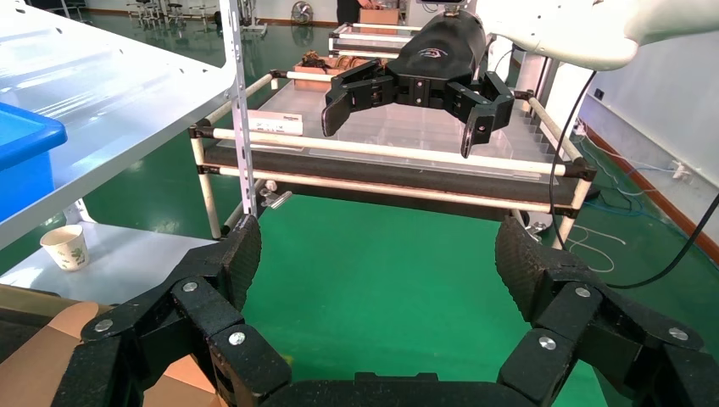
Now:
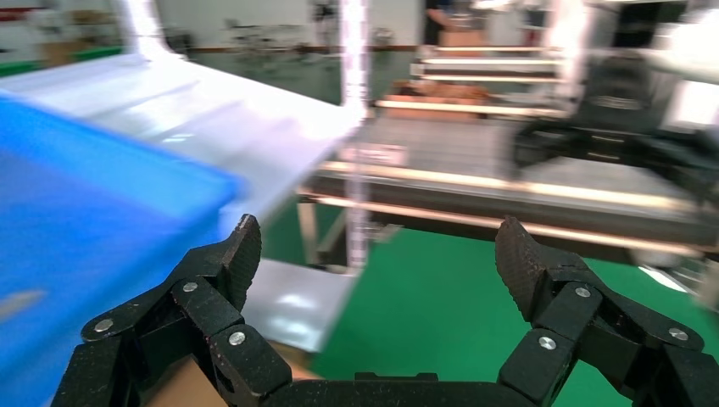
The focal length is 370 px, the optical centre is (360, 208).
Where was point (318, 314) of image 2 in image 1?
hidden
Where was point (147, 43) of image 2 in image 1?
out of view
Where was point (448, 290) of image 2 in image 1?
[333, 249]
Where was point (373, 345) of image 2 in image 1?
[254, 302]
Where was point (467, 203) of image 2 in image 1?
[362, 170]
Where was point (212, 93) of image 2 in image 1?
[71, 45]
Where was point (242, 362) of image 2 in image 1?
on the gripper
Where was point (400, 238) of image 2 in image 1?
[293, 203]
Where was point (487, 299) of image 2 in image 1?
[369, 255]
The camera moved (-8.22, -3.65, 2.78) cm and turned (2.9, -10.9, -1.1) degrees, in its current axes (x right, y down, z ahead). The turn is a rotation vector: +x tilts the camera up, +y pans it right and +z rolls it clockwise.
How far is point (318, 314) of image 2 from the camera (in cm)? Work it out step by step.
Match in image 1: hidden, so can't triangulate
Estimated depth ≈ 74.9 cm
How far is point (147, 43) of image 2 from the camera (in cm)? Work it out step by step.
Match in image 1: out of view, so can't triangulate
Estimated depth ≈ 78.8 cm
